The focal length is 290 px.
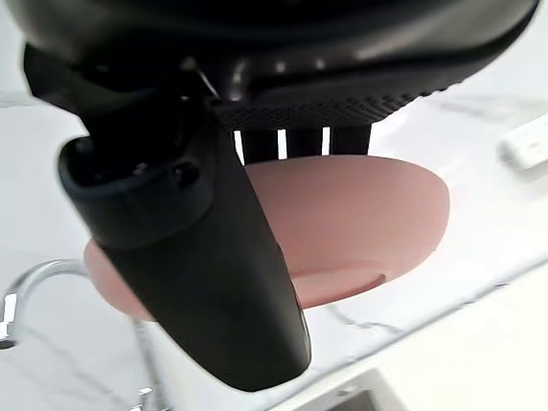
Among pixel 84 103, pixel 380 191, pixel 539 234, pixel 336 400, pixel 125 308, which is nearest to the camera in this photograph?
pixel 84 103

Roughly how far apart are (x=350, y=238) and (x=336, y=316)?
0.440 meters

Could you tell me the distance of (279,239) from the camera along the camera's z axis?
0.088m

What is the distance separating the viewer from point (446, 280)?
46.1cm

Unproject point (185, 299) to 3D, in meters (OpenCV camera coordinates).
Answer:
(-0.018, 0.019, 0.060)

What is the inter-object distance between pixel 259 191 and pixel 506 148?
1.954ft

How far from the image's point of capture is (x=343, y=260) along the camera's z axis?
94mm

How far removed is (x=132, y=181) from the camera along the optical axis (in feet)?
0.162

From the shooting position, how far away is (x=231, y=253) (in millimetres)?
58

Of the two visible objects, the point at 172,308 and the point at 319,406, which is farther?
the point at 319,406

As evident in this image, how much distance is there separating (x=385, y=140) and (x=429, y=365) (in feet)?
1.286

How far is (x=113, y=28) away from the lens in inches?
1.75

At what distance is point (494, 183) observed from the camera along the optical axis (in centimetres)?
48.8

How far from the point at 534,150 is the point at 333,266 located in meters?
0.579

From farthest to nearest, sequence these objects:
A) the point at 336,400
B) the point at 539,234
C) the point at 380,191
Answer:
the point at 539,234, the point at 336,400, the point at 380,191

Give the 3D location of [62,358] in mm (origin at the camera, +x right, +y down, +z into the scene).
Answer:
(-406, 295, 562)

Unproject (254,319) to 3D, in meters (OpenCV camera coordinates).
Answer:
(-0.005, 0.027, 0.067)

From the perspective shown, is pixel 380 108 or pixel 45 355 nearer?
pixel 380 108

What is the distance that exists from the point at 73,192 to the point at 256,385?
69 mm

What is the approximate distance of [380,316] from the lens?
470mm

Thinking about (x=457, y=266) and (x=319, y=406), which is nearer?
(x=319, y=406)

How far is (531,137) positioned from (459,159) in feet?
0.386

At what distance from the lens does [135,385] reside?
1.705ft
